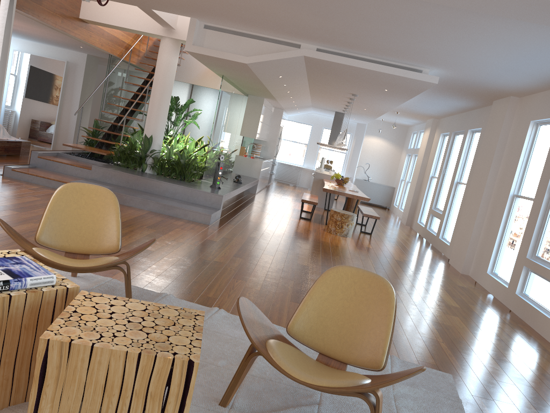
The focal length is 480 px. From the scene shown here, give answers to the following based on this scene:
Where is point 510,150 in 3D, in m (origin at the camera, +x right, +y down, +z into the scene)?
(3.35, -0.80, 6.78)

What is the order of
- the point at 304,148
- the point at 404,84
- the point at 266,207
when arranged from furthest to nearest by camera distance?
the point at 304,148
the point at 266,207
the point at 404,84

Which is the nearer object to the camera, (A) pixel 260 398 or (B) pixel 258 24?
(A) pixel 260 398

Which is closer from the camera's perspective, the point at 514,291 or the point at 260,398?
the point at 260,398

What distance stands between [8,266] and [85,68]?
10.2m

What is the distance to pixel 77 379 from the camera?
1.65 meters

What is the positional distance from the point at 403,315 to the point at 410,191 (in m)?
8.24

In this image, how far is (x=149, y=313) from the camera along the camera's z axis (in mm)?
2017

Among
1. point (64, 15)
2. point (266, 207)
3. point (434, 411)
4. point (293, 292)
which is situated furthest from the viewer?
point (266, 207)

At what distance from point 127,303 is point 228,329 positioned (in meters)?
1.35

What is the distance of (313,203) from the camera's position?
9002 millimetres

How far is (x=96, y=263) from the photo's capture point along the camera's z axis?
2923mm

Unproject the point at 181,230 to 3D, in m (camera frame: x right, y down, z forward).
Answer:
(-1.16, 0.31, 5.95)

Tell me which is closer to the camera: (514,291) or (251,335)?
(251,335)

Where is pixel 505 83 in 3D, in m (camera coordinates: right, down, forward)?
(2.98, -1.59, 6.16)

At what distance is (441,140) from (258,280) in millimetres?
7889

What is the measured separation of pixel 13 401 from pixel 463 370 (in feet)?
9.64

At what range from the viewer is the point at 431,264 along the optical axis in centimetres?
746

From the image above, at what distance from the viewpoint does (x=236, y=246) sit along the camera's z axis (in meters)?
5.78

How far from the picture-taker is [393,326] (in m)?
2.48

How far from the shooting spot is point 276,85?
8.81 meters

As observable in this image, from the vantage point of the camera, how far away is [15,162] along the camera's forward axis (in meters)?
8.33

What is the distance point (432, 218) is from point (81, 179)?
705 cm
